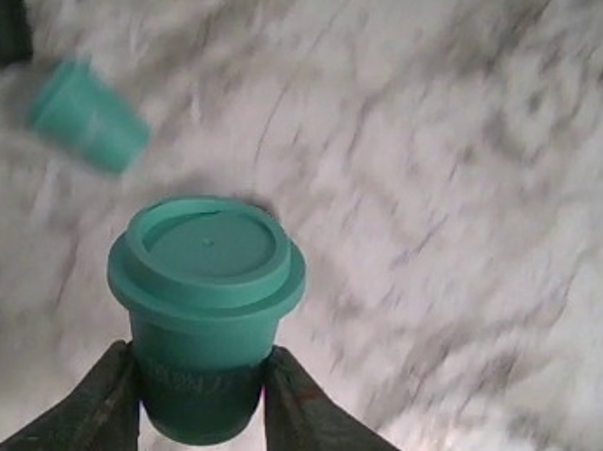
Would you say the point at x=154, y=349 sits under 62 mm away from the camera? Answer yes or no. No.
What distance is the point at x=157, y=305 from the camera at? A rough figure will do. Maybe 111 mm.
Taking 170 mm as the threshold, is the point at x=502, y=14 beyond it from the camera? Answer yes or no. Yes.
How do the point at x=251, y=336 and the point at x=553, y=40 compare, which is closer to the camera? It looks like the point at x=251, y=336 is nearer.
i need the depth for the point at x=326, y=143
A rough figure will do. Looks like 310 mm.
Checking: how far is the point at x=253, y=183 from the point at x=502, y=14? A rough figure will do. My estimate is 156 mm.
How far from the point at x=157, y=305 is the point at x=553, y=40? A rough figure will do. Around 307 mm, point to point.
Between the point at x=251, y=336 and the point at x=326, y=143, what's the distance? A rough figure will do. Estimated: 198 mm.
